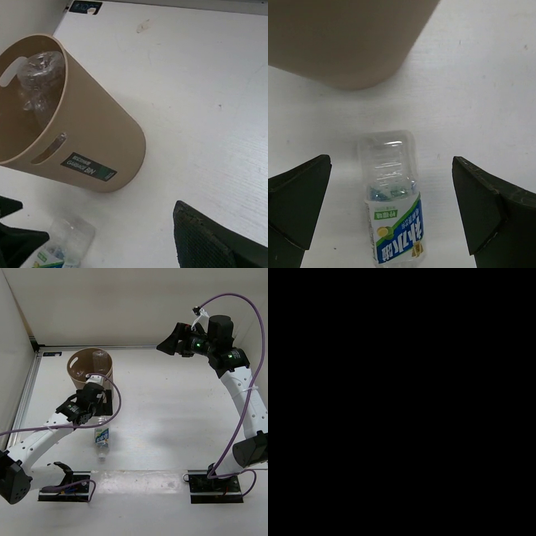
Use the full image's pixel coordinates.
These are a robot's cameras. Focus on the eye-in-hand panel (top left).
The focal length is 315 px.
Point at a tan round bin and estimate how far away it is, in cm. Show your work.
Pixel: (98, 135)
Edges: (12, 168), (100, 85)
Apparent span = sqrt((100 - 12)**2 + (168 - 85)**2) = 121 px
True span ~ 16.8 cm
Distance from the camera = focal length * true span / apparent span = 315 * 16.8 / 121 = 43.7 cm
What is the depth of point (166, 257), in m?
0.496
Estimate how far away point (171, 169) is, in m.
0.532
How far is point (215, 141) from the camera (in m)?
0.502
